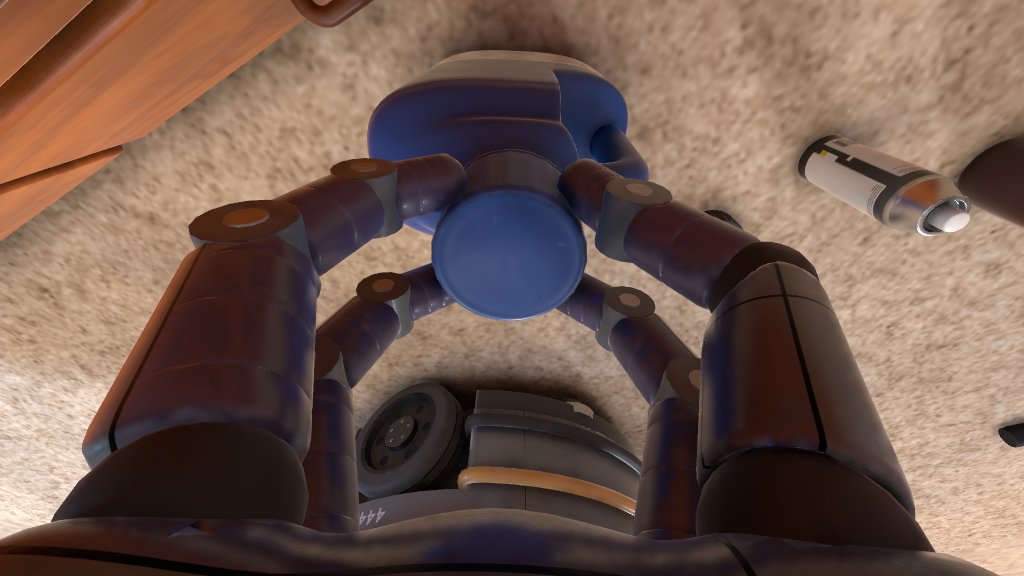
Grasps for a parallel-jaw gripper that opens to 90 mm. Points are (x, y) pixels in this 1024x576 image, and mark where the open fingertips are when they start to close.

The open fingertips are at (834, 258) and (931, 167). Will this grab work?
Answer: No

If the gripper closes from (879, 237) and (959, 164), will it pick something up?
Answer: Yes

